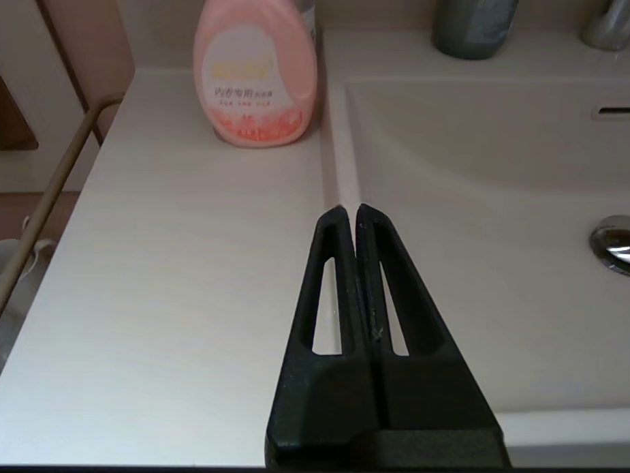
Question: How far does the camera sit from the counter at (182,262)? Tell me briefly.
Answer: Maybe 38.0 cm.

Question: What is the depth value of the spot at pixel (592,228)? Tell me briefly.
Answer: Somewhere near 46.5 cm.

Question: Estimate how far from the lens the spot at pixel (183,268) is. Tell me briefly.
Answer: Maybe 37.6 cm.

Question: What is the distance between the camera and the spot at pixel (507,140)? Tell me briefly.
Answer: Maybe 50.0 cm.

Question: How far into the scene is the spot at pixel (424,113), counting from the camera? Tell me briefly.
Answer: About 48.3 cm.

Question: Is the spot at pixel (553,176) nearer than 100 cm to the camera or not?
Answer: Yep

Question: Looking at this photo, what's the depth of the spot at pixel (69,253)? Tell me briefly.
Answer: Somewhere near 38.2 cm.

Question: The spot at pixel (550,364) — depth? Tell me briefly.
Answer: Looks like 36.1 cm.

